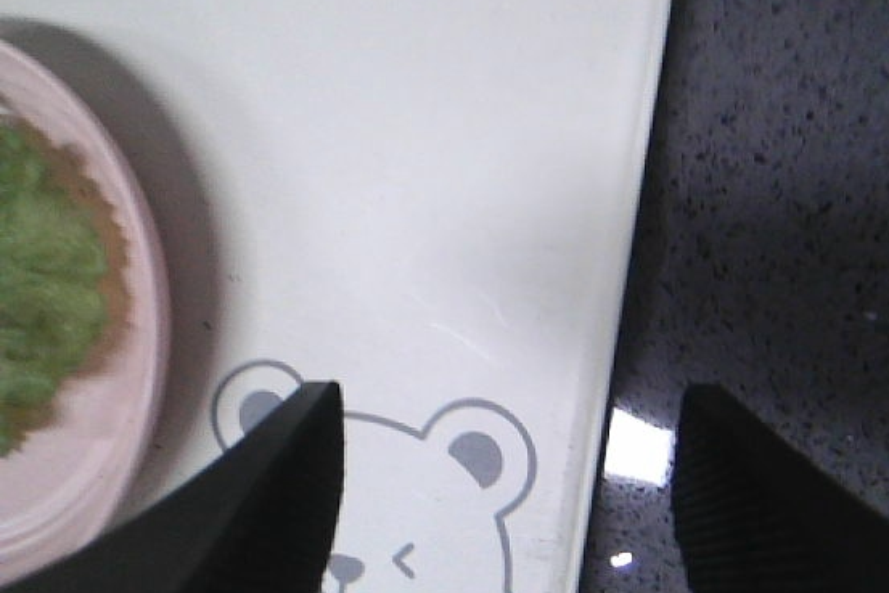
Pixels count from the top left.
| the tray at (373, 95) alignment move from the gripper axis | left: 4.1 cm; up: 2.6 cm |
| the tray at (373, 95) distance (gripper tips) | 15.1 cm |
